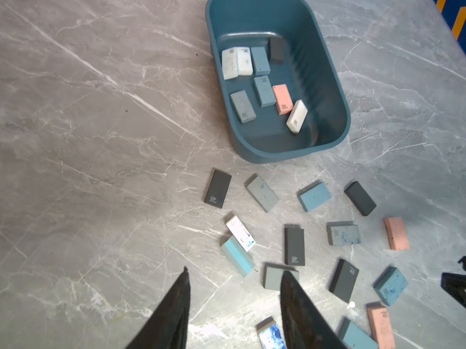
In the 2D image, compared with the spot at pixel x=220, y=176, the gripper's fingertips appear lower.
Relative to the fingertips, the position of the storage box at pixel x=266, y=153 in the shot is higher.
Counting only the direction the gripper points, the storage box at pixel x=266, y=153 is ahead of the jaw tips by 0.146 m.
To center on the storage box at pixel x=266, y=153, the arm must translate right.
